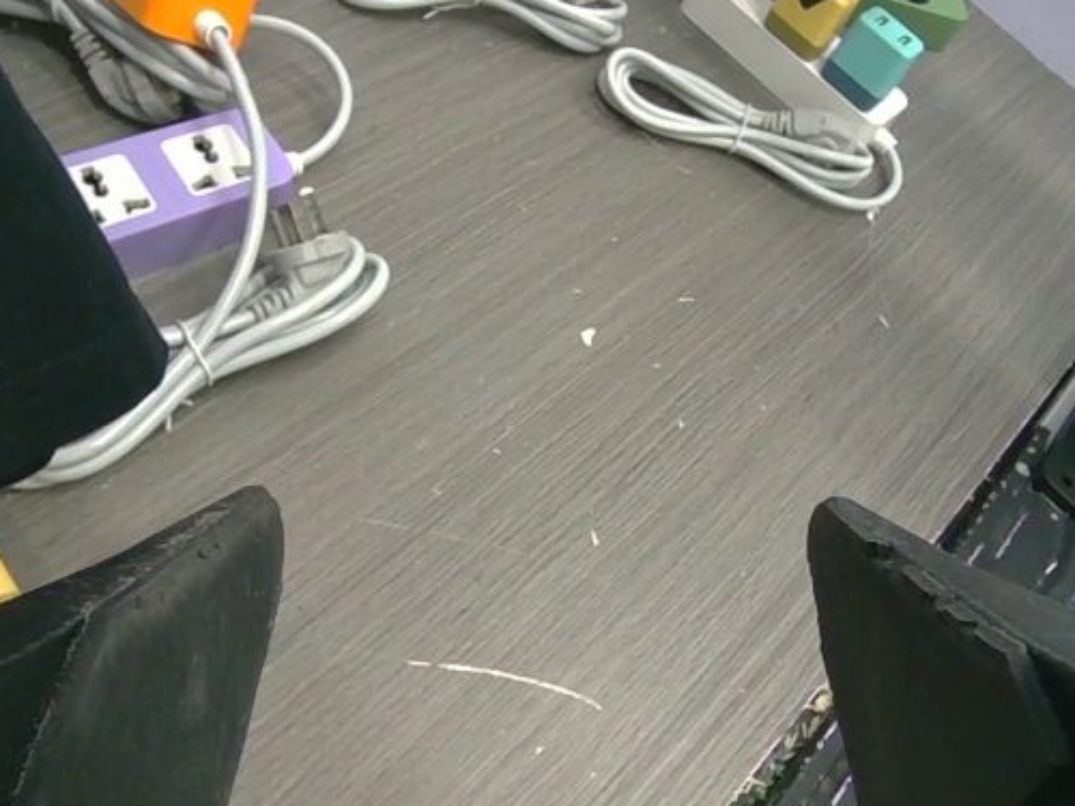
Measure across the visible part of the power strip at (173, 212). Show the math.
True span ≈ 5.7 cm
Opposite edges: (151, 132), (187, 261)
Span in pixels = √((187 - 151)² + (261 - 132)²) = 134 px
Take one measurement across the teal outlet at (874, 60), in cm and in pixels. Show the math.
True span ≈ 4.3 cm
Opposite edges: (843, 35), (900, 81)
Span in pixels = √((900 - 843)² + (81 - 35)²) = 73 px
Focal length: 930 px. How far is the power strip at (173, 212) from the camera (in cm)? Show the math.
Distance from the camera = focal length · true span / span in pixels = 930 · 5.7 / 134 = 39.6 cm
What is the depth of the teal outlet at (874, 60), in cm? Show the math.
Distance from the camera = focal length · true span / span in pixels = 930 · 4.3 / 73 = 54.8 cm
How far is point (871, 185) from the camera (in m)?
0.58
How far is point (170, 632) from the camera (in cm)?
10.5
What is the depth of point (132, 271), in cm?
39.5
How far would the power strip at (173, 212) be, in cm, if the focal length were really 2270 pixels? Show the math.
Distance from the camera = focal length · true span / span in pixels = 2270 · 5.7 / 134 = 96.6 cm
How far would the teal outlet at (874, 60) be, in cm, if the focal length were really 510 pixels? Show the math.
Distance from the camera = focal length · true span / span in pixels = 510 · 4.3 / 73 = 30.0 cm
